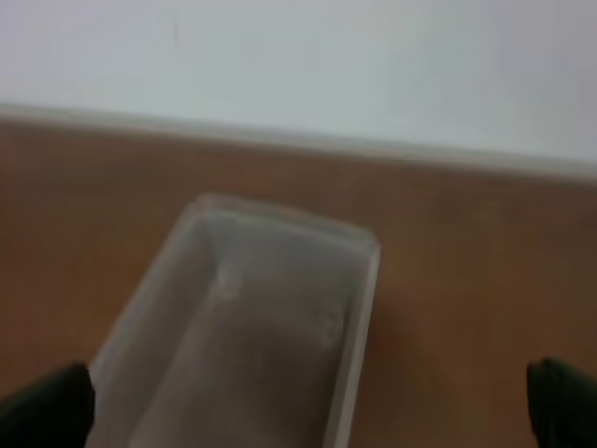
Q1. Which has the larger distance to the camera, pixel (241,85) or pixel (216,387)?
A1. pixel (241,85)

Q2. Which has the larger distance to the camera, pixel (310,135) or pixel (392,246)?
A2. pixel (310,135)

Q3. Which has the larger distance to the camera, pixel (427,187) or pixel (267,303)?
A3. pixel (427,187)

